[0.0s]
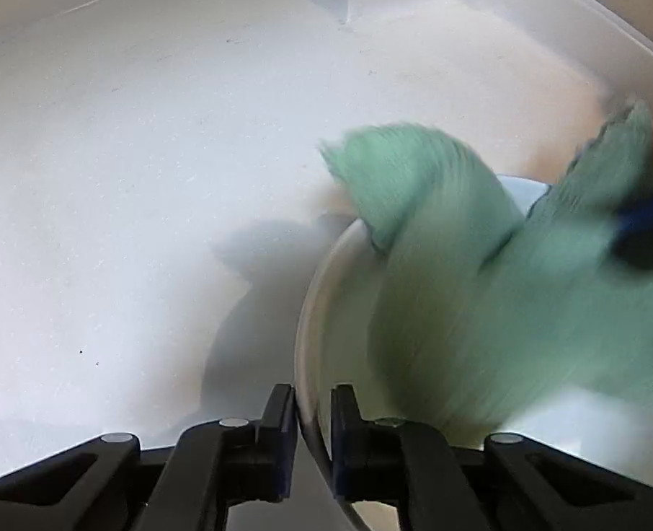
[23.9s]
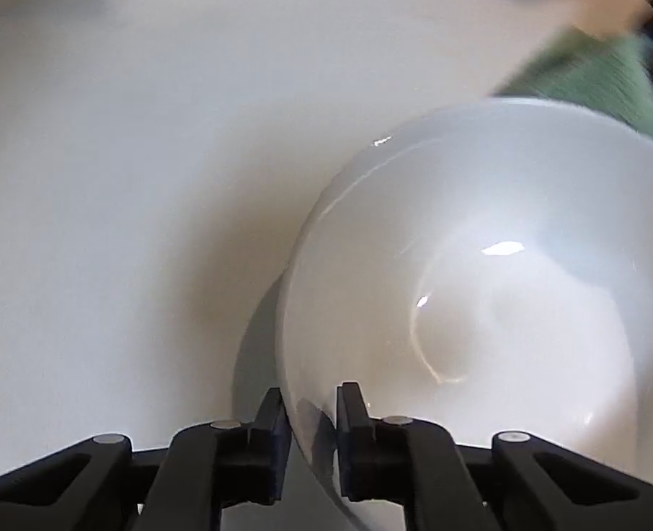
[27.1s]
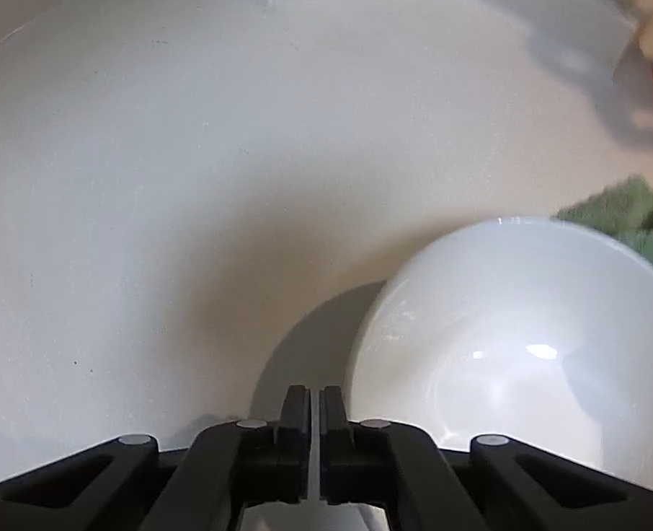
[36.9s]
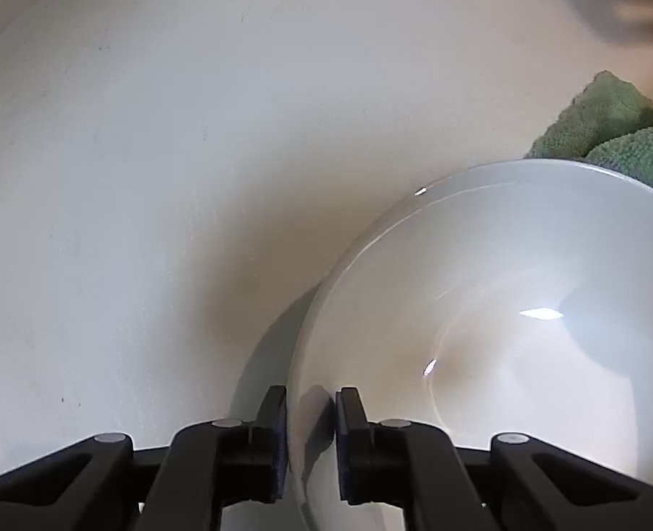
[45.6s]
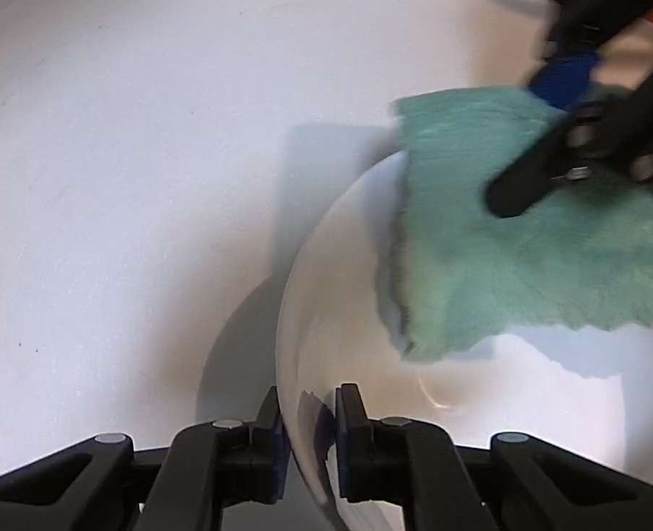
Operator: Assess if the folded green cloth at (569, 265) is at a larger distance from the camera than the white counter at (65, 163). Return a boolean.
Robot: False
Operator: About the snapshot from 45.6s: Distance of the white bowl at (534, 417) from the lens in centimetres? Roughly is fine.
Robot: Maybe 20 centimeters.
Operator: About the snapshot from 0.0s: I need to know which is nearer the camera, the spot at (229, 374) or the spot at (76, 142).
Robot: It looks like the spot at (229, 374) is nearer.
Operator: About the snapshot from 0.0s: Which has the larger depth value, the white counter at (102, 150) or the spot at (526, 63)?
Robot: The spot at (526, 63) is deeper.
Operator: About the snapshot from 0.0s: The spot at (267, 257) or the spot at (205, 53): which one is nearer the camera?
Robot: The spot at (267, 257) is in front.
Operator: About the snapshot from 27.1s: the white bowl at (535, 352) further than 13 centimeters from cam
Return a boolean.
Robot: True
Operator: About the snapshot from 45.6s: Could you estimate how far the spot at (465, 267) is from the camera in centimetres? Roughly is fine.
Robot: It's 19 centimeters away.
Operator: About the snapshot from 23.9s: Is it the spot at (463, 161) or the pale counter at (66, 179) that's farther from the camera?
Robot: My answer is the pale counter at (66, 179).
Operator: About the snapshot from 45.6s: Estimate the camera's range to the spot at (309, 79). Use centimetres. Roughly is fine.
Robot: Close to 30 centimeters.
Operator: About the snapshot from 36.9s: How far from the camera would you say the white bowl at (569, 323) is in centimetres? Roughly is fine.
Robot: Somewhere near 19 centimeters.
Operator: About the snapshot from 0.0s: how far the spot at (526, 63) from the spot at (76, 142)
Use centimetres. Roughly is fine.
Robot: Somewhere around 36 centimeters.
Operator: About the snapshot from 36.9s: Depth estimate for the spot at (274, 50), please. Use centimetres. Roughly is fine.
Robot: Somewhere near 31 centimeters.
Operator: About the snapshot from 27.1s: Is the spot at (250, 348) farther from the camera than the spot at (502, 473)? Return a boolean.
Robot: True
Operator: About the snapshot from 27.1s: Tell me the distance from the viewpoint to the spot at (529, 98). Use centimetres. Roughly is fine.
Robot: Approximately 36 centimeters.
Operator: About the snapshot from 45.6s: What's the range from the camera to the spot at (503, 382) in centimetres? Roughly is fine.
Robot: The depth is 21 centimeters.
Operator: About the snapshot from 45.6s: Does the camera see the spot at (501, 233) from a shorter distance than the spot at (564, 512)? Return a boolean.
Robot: False
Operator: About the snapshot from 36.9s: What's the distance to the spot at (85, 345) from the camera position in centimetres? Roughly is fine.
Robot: Close to 24 centimeters.
